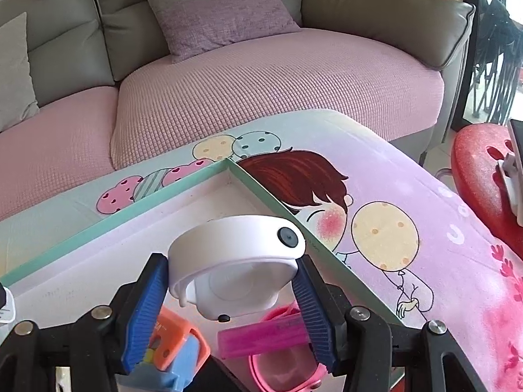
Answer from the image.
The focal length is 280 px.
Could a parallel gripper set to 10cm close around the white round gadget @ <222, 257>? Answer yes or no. Yes
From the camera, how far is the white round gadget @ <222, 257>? 0.096m
